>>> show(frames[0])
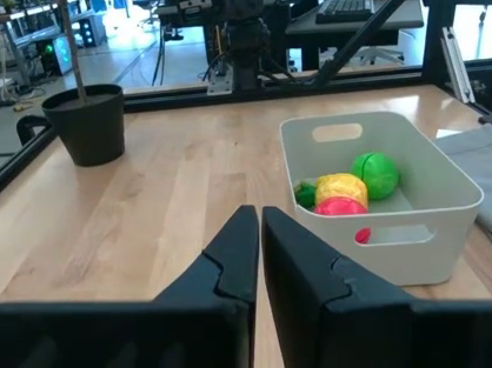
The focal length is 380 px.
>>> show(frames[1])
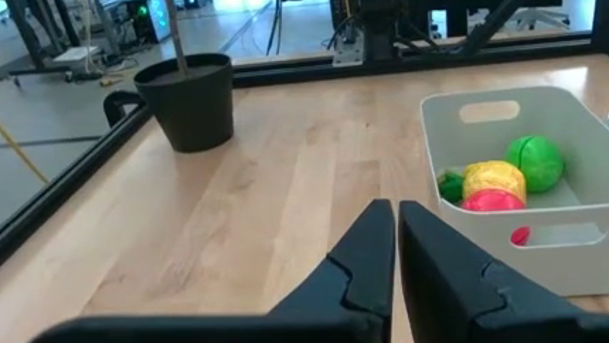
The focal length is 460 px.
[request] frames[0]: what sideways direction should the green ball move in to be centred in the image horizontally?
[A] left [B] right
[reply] [A]
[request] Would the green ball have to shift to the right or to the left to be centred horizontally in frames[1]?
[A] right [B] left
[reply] [B]
